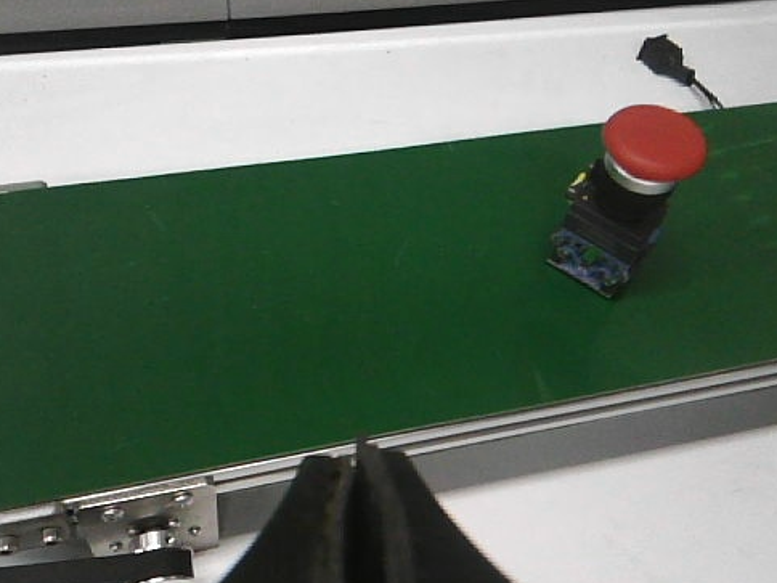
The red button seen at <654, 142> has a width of 1.4 inches.
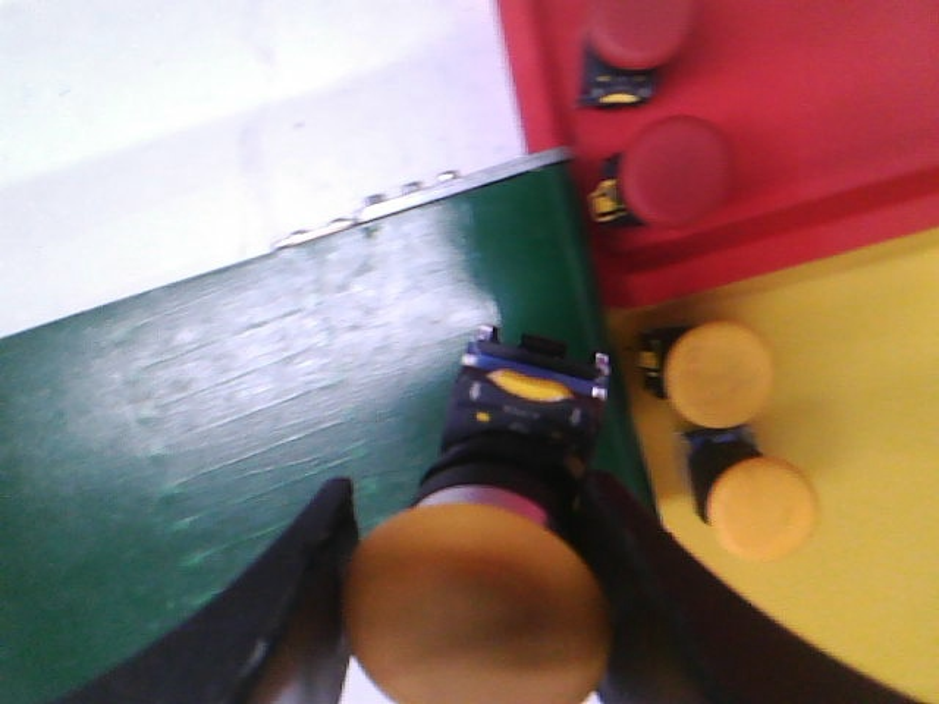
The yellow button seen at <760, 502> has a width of 1.4 inches.
